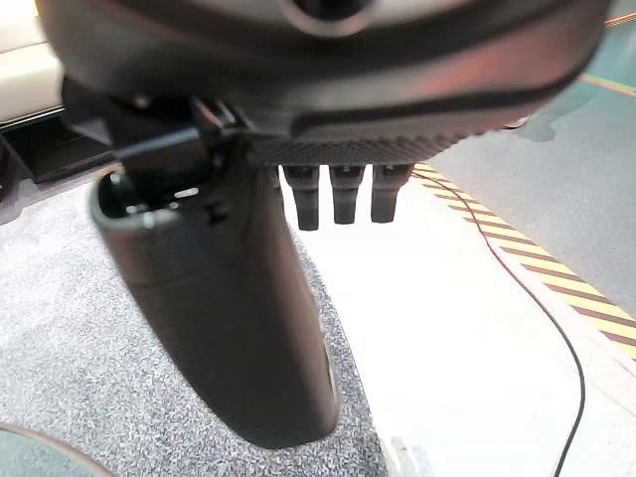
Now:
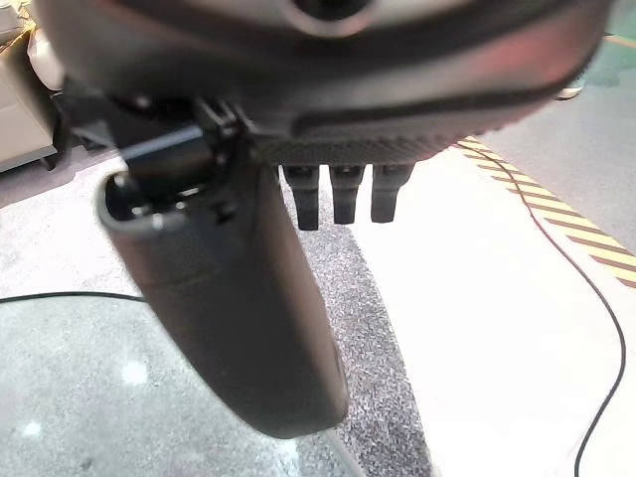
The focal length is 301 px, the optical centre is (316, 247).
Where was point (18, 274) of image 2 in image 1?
out of view
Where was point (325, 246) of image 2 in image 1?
hidden
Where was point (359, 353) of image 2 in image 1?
hidden
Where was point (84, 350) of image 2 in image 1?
[23, 416]
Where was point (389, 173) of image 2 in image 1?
on the gripper
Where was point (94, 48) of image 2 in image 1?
on the gripper
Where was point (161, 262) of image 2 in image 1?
on the gripper
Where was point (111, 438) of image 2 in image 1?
out of view
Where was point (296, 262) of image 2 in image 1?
on the gripper
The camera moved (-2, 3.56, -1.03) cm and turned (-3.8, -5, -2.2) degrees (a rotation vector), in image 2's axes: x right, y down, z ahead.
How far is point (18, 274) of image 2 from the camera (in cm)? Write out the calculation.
In image 1: out of view, so can't triangulate
Depth ≈ 75.9 cm
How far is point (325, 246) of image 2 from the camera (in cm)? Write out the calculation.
In image 1: hidden, so can't triangulate
Depth ≈ 58.0 cm
